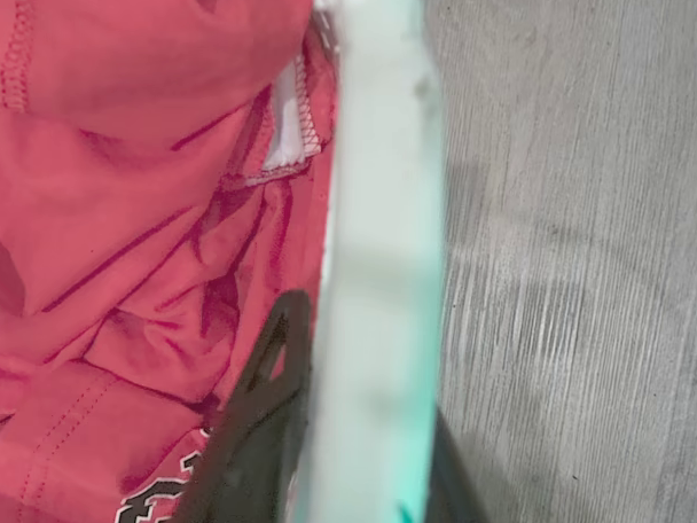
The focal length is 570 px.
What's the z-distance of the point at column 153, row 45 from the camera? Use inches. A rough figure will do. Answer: ~4 in
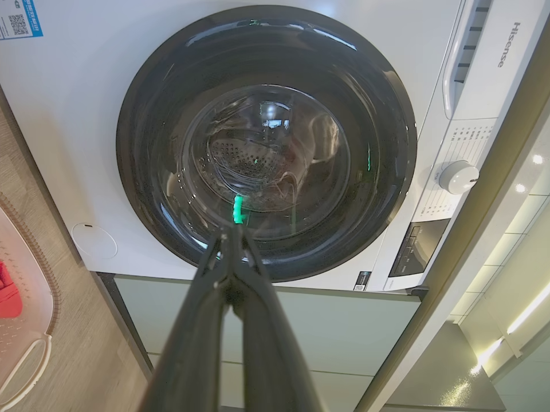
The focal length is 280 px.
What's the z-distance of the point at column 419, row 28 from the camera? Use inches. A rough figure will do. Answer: ~14 in
